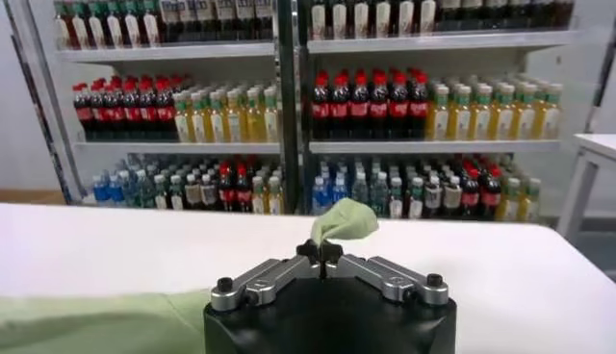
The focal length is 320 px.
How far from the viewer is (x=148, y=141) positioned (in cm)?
130.6

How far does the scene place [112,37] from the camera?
123.2 cm

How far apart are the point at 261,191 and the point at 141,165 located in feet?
1.99

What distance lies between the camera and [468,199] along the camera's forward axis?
1209mm

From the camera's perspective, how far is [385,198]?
4.140ft

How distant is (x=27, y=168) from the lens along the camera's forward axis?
2169mm

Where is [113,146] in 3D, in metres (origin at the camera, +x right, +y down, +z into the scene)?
(-0.825, -0.141, 1.318)

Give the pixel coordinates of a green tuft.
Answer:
(345, 218)

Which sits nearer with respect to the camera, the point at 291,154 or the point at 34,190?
the point at 291,154

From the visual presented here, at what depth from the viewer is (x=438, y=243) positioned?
435 millimetres

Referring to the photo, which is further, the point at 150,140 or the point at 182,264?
the point at 150,140

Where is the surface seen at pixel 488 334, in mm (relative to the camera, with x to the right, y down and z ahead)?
(166, 144, 297)

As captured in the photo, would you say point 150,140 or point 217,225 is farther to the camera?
point 150,140

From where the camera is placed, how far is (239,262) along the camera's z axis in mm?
408

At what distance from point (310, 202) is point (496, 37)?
2.883ft

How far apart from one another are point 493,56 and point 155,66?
154.1cm

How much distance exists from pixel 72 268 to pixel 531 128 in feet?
4.39

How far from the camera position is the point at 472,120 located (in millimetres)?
1147
